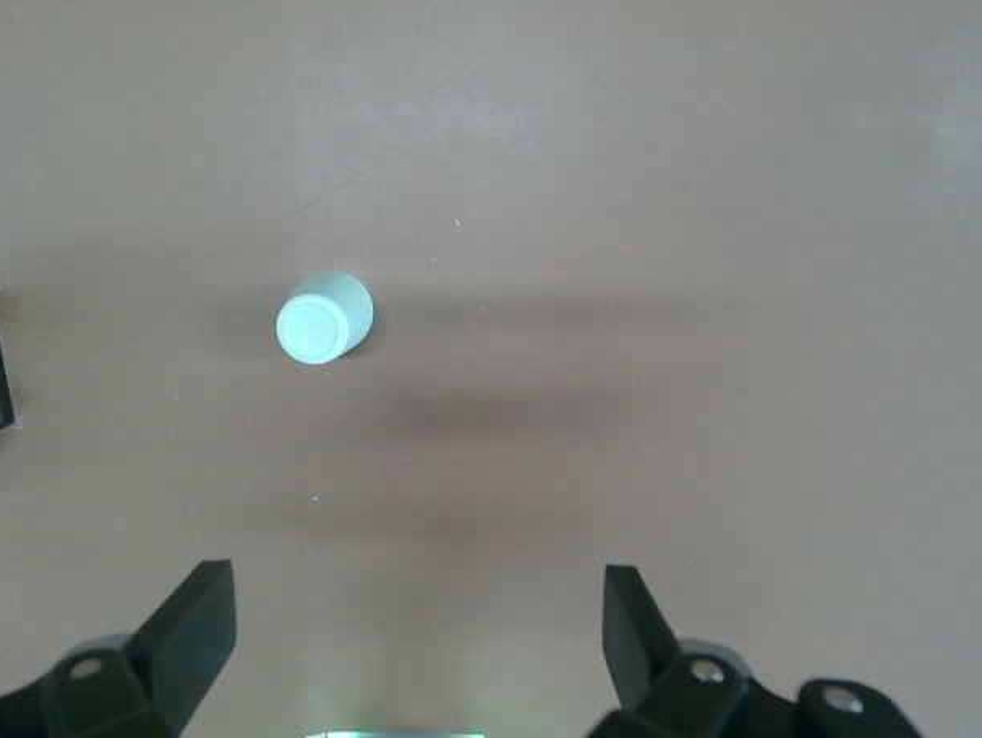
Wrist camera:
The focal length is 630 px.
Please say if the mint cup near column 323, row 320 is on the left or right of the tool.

left

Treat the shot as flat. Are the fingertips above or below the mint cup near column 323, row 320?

below

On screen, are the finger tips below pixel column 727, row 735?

no

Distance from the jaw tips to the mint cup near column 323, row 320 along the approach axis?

32.5 cm

